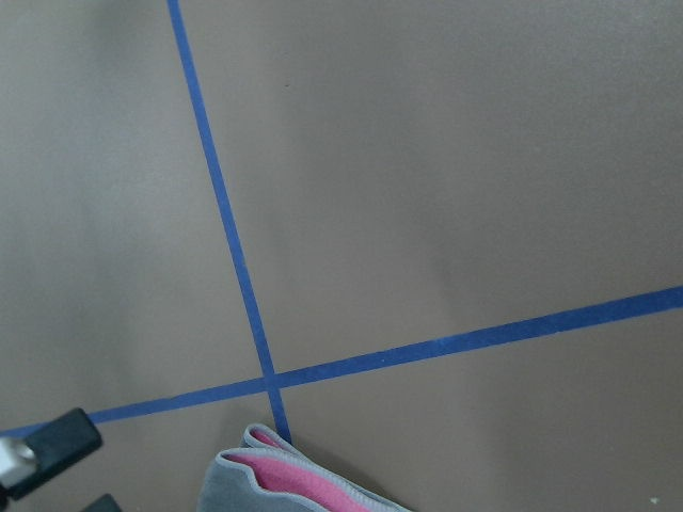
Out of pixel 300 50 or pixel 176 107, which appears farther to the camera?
pixel 176 107

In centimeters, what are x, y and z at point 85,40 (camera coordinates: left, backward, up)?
(21.6, -41.4, 18.1)

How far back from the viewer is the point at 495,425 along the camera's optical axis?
27.1 centimetres

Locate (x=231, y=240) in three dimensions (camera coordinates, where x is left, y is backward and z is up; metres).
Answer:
(0.079, -0.349, 0.010)

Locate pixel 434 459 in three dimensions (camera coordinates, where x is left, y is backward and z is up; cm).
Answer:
(-5.4, -28.5, -11.9)

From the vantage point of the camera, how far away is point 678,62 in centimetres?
23.0

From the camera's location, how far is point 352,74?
305mm

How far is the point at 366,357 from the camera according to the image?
0.995 ft

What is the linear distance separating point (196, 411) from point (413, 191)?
22.8 centimetres

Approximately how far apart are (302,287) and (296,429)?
0.310 feet

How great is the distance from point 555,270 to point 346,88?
164 millimetres

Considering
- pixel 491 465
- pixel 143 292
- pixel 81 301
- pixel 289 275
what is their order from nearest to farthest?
1. pixel 491 465
2. pixel 289 275
3. pixel 143 292
4. pixel 81 301

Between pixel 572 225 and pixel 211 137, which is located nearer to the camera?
pixel 572 225

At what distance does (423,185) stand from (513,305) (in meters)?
0.084

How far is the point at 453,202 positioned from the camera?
279 mm

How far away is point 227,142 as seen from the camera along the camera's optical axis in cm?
34.9

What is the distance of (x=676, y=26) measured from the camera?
0.753 ft

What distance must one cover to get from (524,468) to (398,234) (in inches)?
5.74

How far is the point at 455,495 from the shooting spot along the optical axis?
0.922 ft

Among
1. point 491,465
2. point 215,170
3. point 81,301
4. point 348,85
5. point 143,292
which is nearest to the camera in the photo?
point 491,465

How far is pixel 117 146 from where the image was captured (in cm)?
39.9

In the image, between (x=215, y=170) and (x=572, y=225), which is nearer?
(x=572, y=225)

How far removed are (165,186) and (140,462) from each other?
222 millimetres
